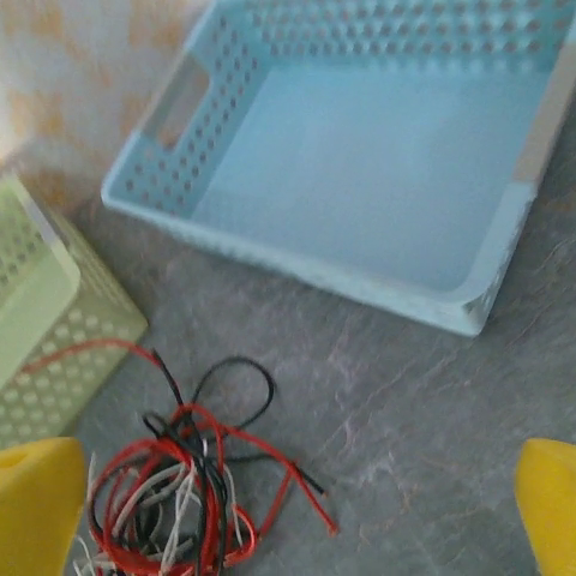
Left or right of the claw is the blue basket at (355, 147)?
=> For the blue basket at (355, 147), it's right.
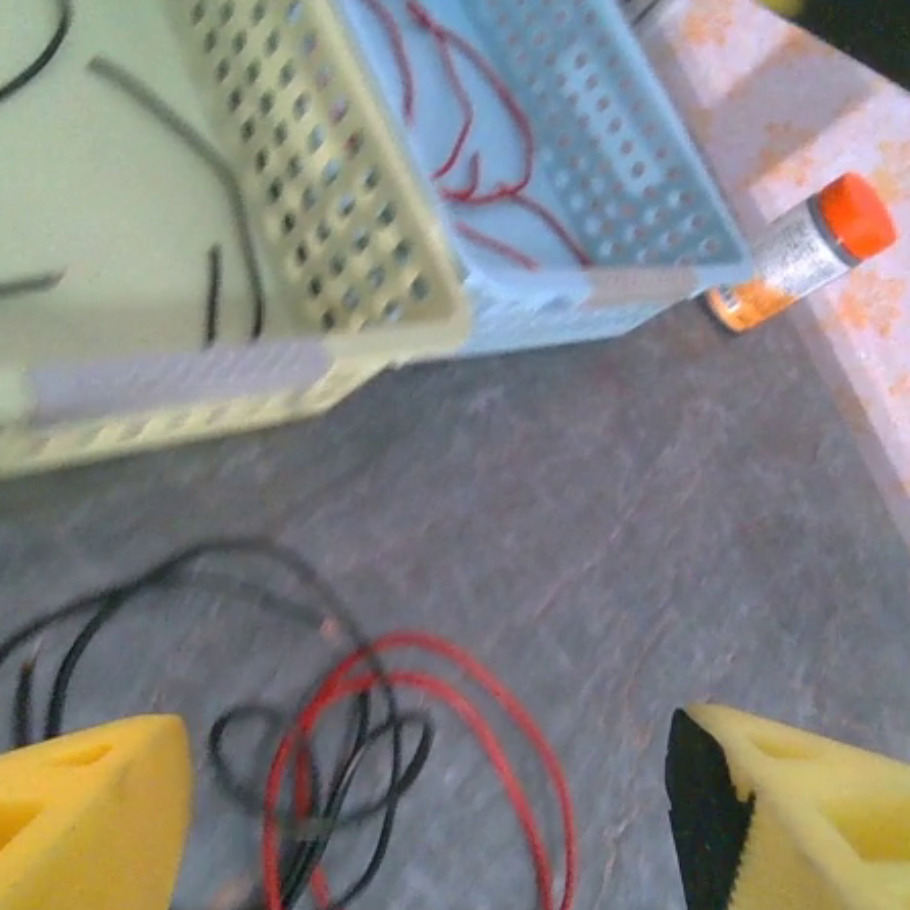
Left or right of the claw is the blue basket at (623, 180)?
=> For the blue basket at (623, 180), it's right.
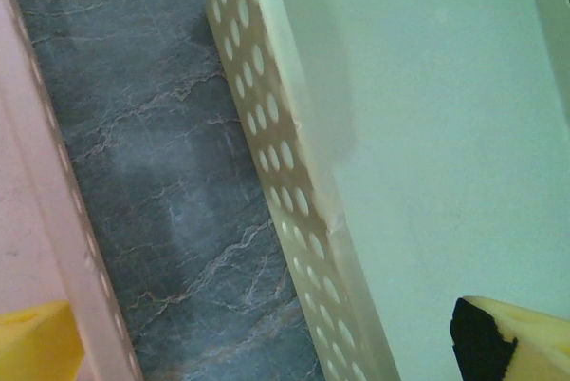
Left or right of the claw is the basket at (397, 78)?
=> For the basket at (397, 78), it's right.
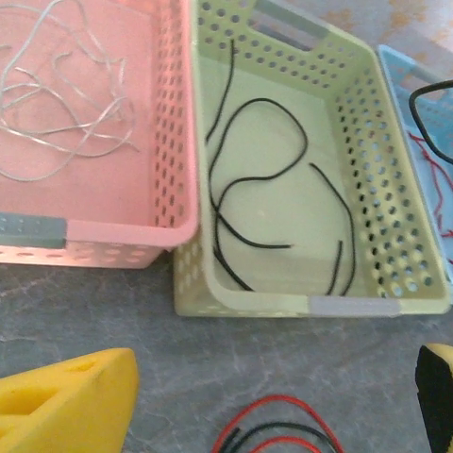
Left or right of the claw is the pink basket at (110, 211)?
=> For the pink basket at (110, 211), it's left.
